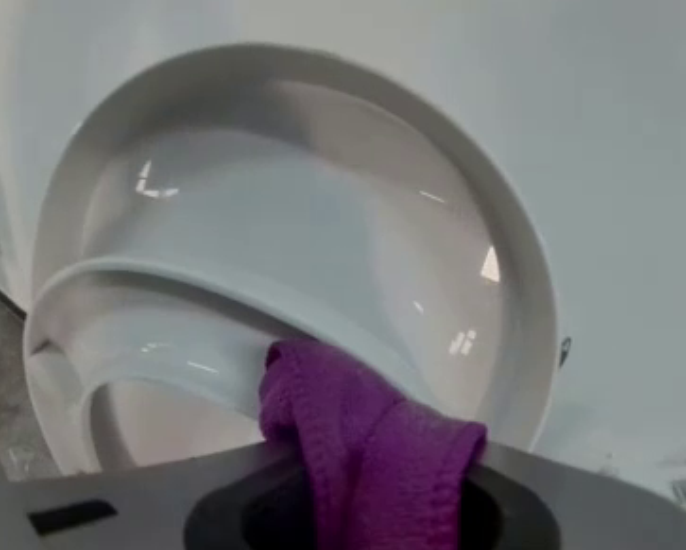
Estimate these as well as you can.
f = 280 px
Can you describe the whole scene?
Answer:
Shiny white rounded dishes are nested together on a pale, smooth surface, with light reflecting off them. A purple cloth is held at the bottom by a dark gripper, and a patch of grey-brown shows at the left edge.
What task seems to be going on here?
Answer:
Wiping dishes with a cloth
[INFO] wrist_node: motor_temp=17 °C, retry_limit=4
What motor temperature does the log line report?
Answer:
The log line reports a motor temperature of 17 °C.
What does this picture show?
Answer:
A gripper holds a purple cloth against glossy white dishes resting on a pale surface.
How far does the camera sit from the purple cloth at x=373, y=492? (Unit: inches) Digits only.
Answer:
2.7
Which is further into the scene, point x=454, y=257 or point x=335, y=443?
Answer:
point x=454, y=257
